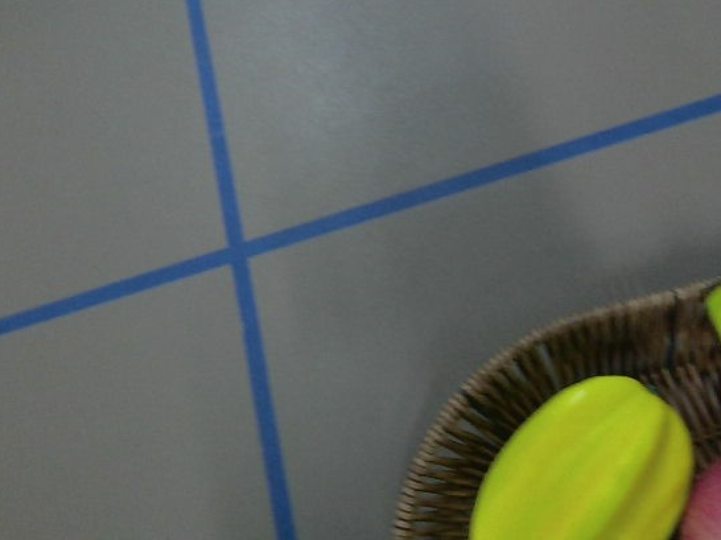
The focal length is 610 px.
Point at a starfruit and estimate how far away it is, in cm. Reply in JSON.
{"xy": [597, 468], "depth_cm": 23.6}
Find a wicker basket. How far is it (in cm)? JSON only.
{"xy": [659, 341], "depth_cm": 28.6}
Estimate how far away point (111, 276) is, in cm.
35.8
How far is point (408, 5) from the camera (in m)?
0.384
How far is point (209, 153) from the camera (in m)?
0.372
